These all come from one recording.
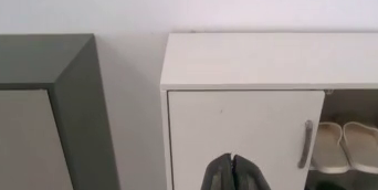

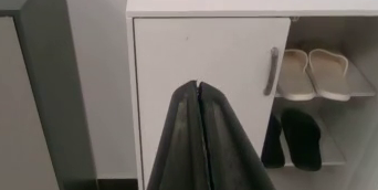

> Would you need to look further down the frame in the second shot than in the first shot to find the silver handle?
No
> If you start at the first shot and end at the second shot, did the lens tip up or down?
Down
